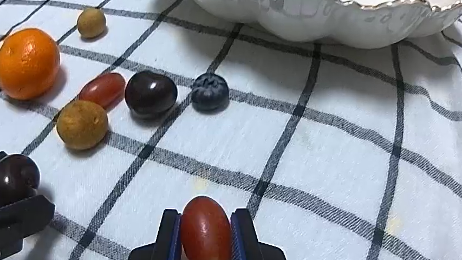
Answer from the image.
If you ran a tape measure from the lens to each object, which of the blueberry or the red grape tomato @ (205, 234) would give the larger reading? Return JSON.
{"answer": "the blueberry"}
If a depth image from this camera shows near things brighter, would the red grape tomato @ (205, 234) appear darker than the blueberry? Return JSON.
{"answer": "no"}
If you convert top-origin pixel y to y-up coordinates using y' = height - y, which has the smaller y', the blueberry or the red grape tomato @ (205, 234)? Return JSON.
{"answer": "the red grape tomato"}
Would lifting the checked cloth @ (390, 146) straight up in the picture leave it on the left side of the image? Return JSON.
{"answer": "no"}
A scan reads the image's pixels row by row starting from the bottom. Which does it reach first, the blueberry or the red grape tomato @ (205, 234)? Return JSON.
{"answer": "the red grape tomato"}
